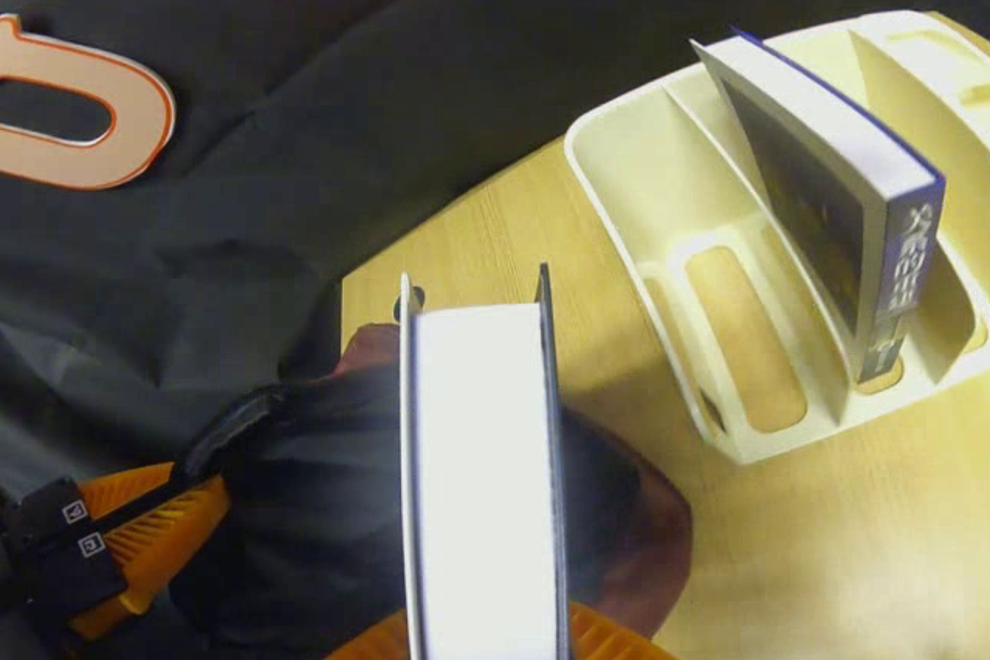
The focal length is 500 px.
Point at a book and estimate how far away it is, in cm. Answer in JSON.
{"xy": [477, 357], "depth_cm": 12.4}
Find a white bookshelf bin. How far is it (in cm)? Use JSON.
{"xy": [685, 160], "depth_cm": 29.7}
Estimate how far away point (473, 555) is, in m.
0.113
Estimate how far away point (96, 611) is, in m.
0.157
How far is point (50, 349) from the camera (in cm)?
51.5
